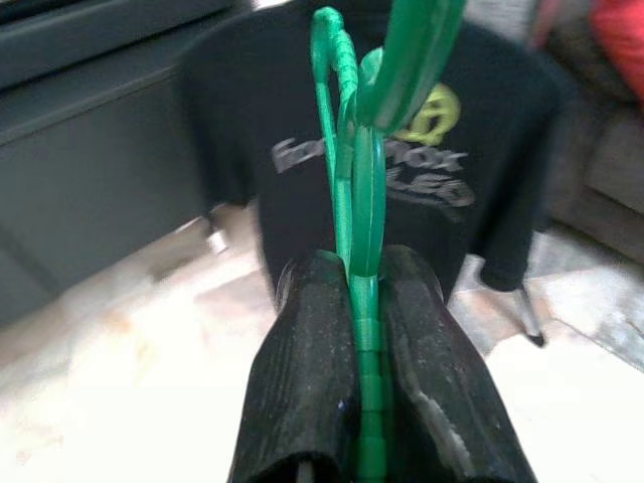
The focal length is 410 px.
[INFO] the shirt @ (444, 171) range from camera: 421 millimeters
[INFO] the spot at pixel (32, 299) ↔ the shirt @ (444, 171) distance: 821 millimeters
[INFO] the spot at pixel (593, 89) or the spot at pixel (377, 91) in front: the spot at pixel (377, 91)
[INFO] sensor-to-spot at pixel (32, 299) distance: 809 millimeters
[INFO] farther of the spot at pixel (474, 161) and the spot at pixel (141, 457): the spot at pixel (141, 457)
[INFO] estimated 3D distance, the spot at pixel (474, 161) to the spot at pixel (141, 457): 860 millimeters
